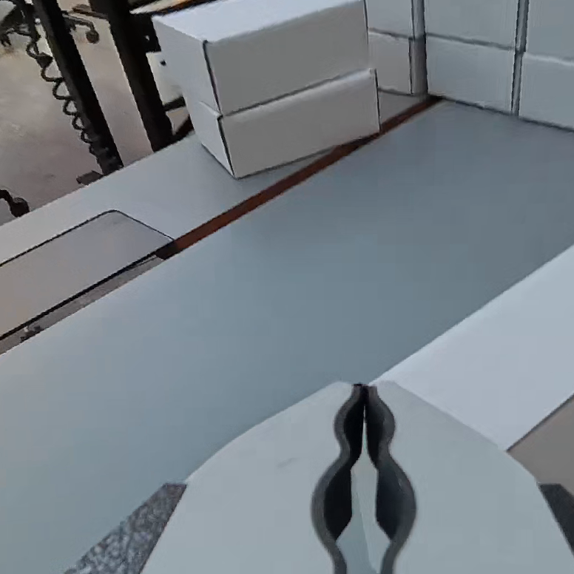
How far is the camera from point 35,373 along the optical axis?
40.9 cm

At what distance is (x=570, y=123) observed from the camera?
56.4 cm

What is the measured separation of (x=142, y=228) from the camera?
55.1 cm

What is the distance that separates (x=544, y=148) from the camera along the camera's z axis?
55.1 centimetres

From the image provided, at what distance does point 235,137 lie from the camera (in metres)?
0.58

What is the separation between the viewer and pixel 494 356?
0.19m
